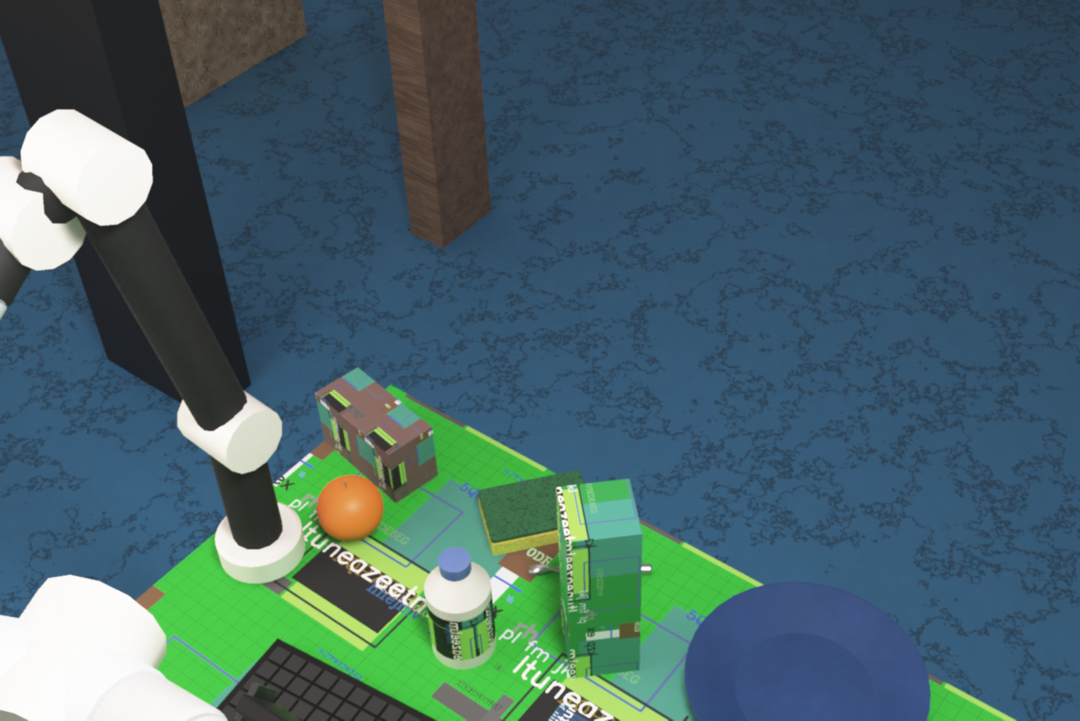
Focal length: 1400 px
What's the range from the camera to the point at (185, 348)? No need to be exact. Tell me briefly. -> Roughly 1.2 m from the viewpoint.
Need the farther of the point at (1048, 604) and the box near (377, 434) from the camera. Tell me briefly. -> The point at (1048, 604) is further.
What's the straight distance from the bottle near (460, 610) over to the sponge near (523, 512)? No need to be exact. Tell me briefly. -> My estimate is 0.2 m.
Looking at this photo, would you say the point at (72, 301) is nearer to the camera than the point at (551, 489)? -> No
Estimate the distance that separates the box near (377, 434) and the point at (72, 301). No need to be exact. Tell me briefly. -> Best guess: 1.7 m.
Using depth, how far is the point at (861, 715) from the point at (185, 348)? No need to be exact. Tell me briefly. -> Close to 0.7 m.
